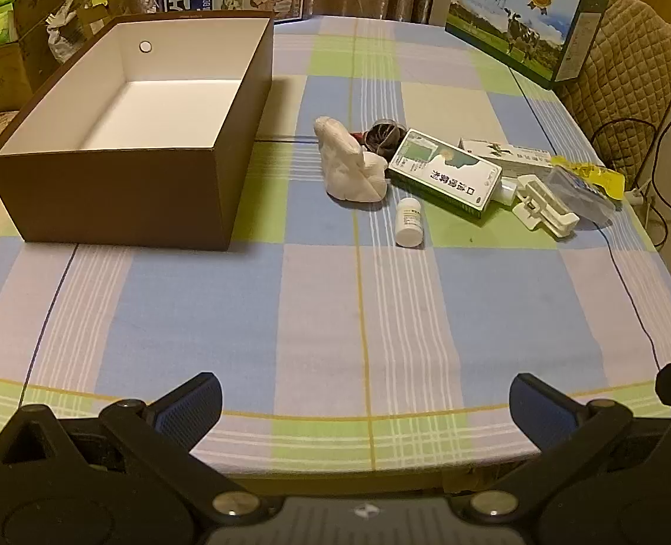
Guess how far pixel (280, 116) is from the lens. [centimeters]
Roughly 55.8 cm
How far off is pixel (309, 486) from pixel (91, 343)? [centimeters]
Roughly 21.4 cm
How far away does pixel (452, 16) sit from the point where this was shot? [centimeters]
Roughly 77.3 cm
